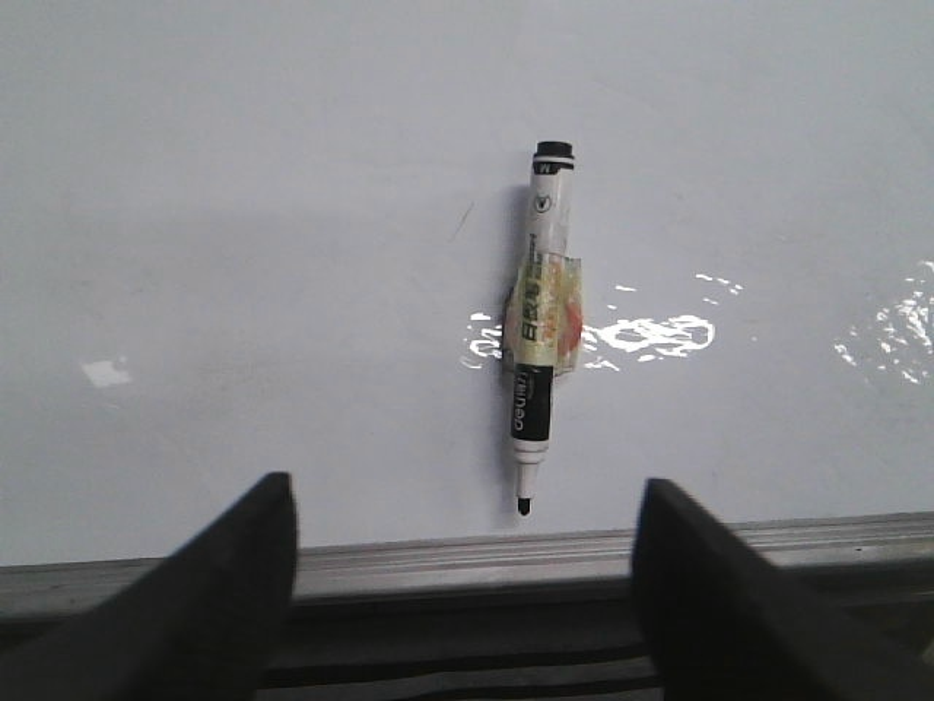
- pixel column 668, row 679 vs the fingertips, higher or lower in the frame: lower
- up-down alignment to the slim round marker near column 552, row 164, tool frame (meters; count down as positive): -0.035
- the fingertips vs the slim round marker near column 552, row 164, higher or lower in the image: lower
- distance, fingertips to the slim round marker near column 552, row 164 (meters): 0.163
